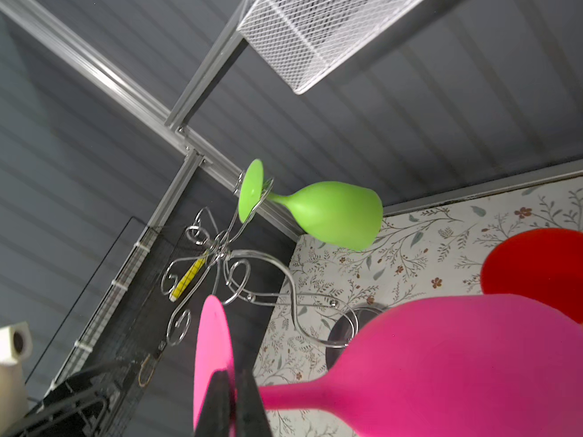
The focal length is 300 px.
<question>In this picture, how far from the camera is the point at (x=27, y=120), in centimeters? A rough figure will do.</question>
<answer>It's 53 cm away.</answer>
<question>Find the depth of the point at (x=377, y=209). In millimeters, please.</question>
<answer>Roughly 405 mm.</answer>
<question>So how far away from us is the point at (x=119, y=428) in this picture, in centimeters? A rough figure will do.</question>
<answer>The point at (x=119, y=428) sits about 55 cm away.</answer>
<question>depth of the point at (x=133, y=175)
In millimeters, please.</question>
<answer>650 mm from the camera.</answer>
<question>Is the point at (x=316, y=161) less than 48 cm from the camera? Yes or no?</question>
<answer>no</answer>
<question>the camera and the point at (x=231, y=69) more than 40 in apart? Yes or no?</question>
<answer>no</answer>
